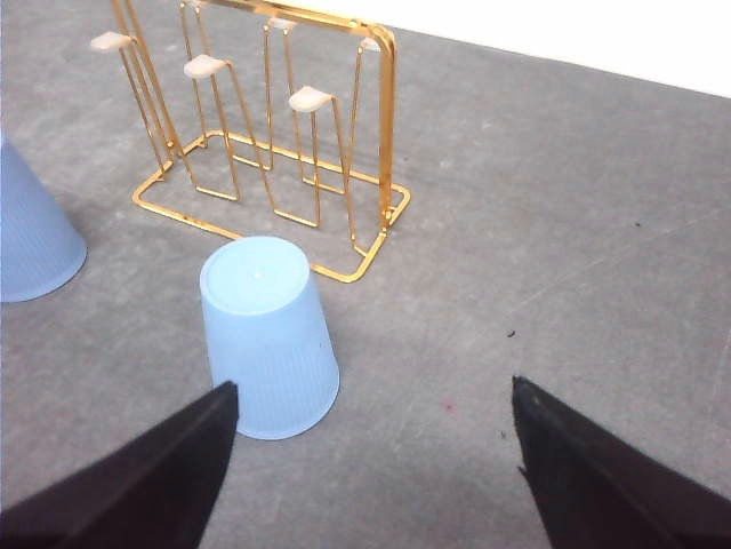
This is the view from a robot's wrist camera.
Point (648, 426) and point (617, 64): which of them is farther from the lens? Reply in plain English.

Between point (648, 426) and point (617, 64), the object deeper in the scene is point (617, 64).

Can you estimate how far point (438, 102) is from point (268, 190) in inches? Reply in plain English.

Between point (268, 190) and point (438, 102), the distance is 9.8 in.

Work out how far point (471, 444) is from the camera's viewpoint. (Unit: inches) Reply in plain English.

Point (471, 444) is at a depth of 12.7 in.

camera to point (82, 403) distance pls
(Unit: inches) Reply in plain English.

Point (82, 403) lies at roughly 13.3 in from the camera.

Point (268, 190) vs point (643, 342): is the first one farther from the camera? Yes or no?

Yes

Looking at this photo, what's the depth of point (438, 102) in inches? Reply in plain English.

In this image, the depth of point (438, 102) is roughly 23.6 in.

